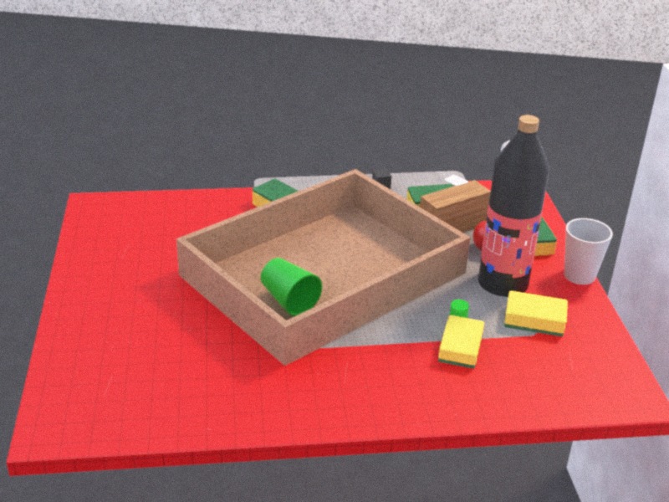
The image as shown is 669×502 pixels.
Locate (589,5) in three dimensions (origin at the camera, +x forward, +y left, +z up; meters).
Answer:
(4.670, -1.268, 1.218)

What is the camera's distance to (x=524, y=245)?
1544 mm

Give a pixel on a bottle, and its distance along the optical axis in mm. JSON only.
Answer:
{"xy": [514, 212], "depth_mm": 1506}

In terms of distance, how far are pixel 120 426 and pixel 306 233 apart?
1.838 ft

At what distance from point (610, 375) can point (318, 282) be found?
48.0cm

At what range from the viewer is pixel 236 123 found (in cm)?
407.3

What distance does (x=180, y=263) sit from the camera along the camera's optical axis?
1.603 m

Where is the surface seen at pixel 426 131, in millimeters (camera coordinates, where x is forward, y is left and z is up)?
(4061, -399, 514)

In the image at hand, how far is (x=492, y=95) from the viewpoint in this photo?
4389mm

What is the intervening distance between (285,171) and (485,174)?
79.8 cm

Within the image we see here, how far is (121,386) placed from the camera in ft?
4.550

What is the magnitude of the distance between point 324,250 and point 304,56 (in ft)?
10.415

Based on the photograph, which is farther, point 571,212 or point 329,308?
point 571,212

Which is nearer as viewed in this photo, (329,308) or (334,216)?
(329,308)

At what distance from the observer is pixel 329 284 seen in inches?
63.38

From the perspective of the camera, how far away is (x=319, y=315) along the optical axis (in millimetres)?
1434

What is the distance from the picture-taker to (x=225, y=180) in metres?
3.663

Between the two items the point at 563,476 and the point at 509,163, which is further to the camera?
the point at 563,476
